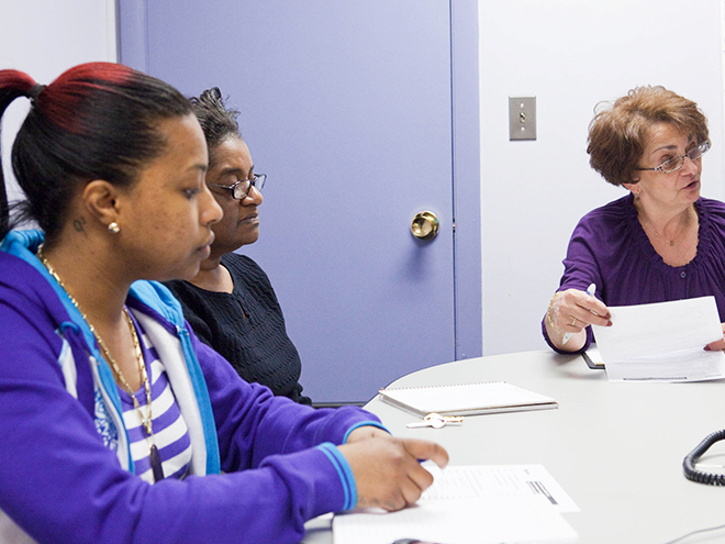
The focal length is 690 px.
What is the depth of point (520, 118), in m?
2.508
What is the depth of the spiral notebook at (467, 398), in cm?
124.9
